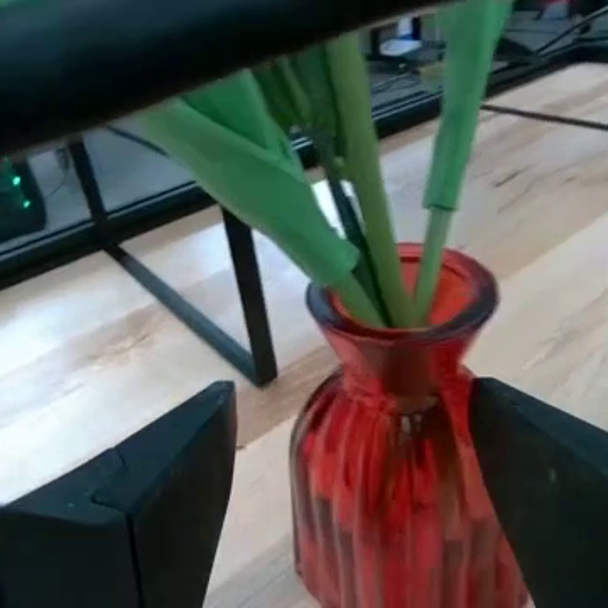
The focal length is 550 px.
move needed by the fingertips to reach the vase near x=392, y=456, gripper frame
right by 0.8 cm, down by 1.5 cm, forward by 0.4 cm

